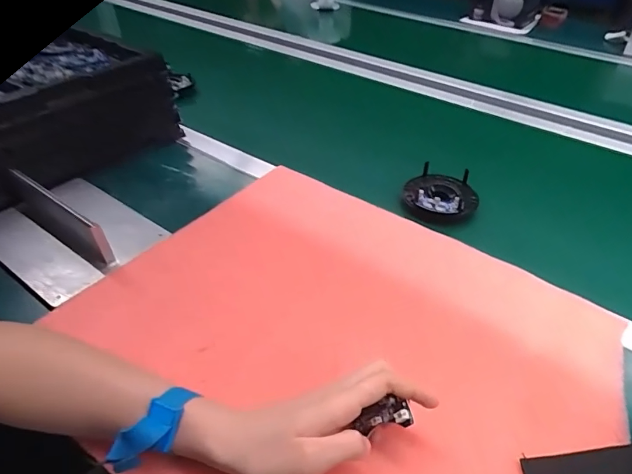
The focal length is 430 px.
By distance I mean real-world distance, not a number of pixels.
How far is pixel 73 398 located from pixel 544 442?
0.36 m

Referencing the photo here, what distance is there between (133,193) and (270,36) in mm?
758

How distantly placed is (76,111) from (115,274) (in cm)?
26.5

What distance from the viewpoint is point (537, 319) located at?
1.357ft

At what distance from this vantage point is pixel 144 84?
2.173ft

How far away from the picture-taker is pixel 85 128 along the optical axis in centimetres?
61.8

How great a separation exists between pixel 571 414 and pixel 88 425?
14.91 inches

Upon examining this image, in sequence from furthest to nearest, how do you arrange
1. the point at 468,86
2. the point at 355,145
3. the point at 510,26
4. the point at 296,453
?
the point at 510,26, the point at 355,145, the point at 468,86, the point at 296,453

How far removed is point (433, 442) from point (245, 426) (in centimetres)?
14.6

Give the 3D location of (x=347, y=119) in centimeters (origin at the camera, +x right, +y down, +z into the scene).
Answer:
(7.7, -28.0, 102.4)

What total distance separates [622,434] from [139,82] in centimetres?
71.3

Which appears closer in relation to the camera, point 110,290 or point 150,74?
point 110,290

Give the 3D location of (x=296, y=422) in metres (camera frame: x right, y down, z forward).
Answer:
(-0.012, 0.122, 0.285)

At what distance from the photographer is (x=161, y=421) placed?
301mm

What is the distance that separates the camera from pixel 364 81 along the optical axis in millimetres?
900

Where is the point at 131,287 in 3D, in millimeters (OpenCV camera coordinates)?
(-189, 52, 463)

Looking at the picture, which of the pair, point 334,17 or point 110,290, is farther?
point 334,17

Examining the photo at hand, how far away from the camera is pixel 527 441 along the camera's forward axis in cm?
32.4

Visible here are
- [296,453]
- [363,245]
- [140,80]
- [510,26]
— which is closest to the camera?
[296,453]

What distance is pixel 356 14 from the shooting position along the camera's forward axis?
1308 mm

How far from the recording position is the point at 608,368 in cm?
37.3

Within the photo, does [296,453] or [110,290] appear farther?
[110,290]

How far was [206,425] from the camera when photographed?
0.998ft
